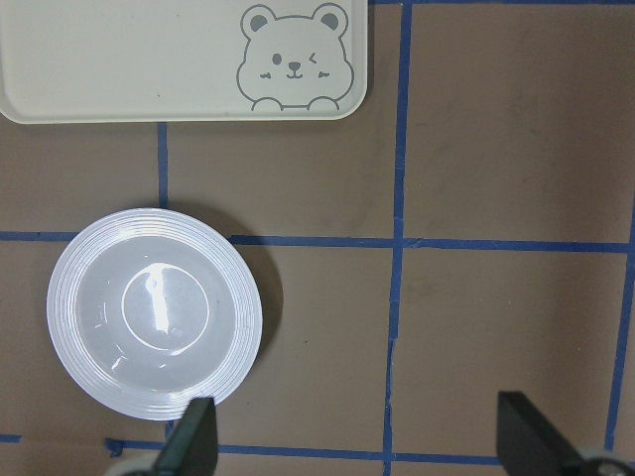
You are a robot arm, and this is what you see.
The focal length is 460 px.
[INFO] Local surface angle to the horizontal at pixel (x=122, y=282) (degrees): 23
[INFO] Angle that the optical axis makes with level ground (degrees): 81
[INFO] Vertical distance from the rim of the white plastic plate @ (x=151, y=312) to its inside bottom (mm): 28
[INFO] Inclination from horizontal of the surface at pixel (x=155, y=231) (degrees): 17
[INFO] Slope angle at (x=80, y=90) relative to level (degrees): 0
